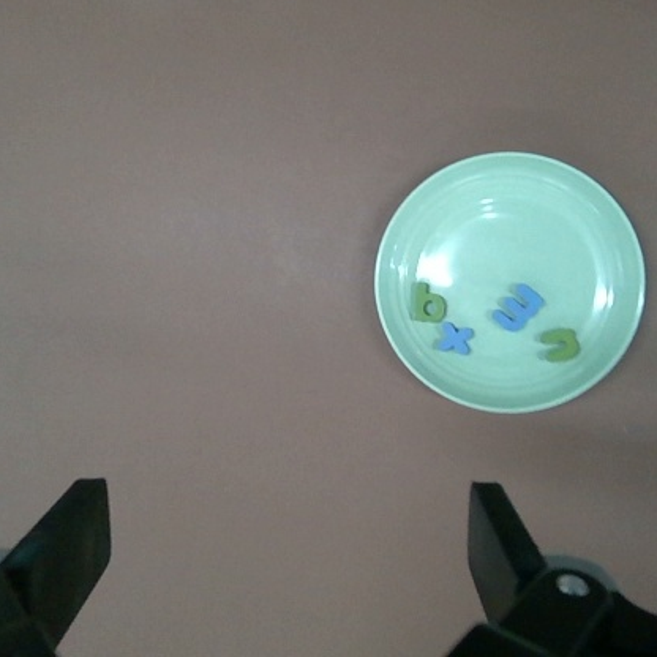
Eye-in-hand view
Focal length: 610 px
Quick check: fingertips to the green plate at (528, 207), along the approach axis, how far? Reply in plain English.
In the pointing direction, the distance still to close between the jaws and the green plate at (528, 207) is 33.1 centimetres.
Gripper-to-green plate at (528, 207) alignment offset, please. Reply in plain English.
The horizontal and vertical correction to target the green plate at (528, 207) is 16.9 centimetres right and 9.5 centimetres up.
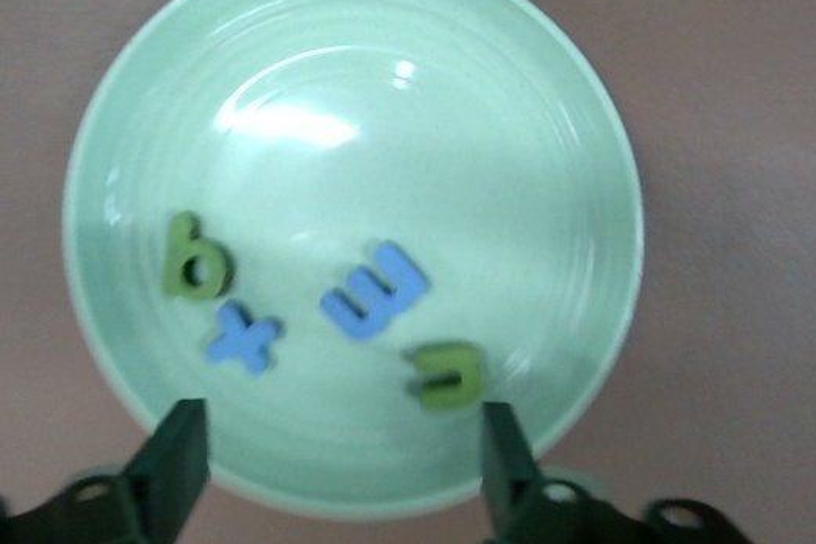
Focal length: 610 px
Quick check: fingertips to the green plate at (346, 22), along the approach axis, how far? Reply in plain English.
In the pointing direction, the distance still to close between the jaws and the green plate is 6.5 centimetres.
